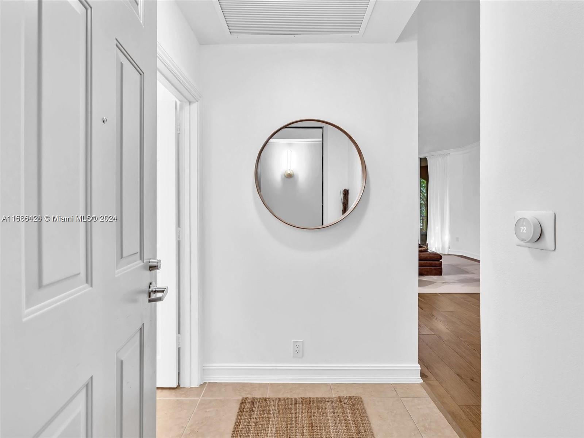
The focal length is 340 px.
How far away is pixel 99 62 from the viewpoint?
765mm

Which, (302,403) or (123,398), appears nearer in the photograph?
(123,398)

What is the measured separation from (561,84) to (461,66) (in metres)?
3.43

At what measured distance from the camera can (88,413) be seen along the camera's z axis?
0.73 m

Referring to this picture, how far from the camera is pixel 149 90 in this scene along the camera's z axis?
110cm

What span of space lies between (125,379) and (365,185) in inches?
72.4

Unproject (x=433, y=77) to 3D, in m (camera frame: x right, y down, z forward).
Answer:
(1.67, -1.67, 4.07)

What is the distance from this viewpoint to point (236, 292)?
2.40 meters

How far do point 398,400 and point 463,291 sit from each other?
11.0 ft

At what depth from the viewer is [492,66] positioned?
1035 millimetres

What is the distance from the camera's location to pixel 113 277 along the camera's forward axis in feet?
2.75

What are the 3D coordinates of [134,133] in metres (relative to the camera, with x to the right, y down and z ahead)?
(-0.45, -0.24, 0.99)

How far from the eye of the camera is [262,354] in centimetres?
241

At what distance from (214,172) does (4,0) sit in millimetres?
1891

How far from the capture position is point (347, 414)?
1.99 metres

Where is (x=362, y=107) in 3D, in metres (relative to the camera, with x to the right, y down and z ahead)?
(0.48, -0.77, 2.36)

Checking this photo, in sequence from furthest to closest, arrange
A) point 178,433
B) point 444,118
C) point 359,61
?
point 444,118 > point 359,61 > point 178,433

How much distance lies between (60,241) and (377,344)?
86.2 inches

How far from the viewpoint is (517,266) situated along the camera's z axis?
3.03 feet

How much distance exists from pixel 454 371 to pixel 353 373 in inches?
31.3

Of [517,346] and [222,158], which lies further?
[222,158]

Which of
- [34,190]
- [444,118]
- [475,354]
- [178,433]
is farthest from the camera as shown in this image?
[444,118]

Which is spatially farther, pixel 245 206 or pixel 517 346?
pixel 245 206
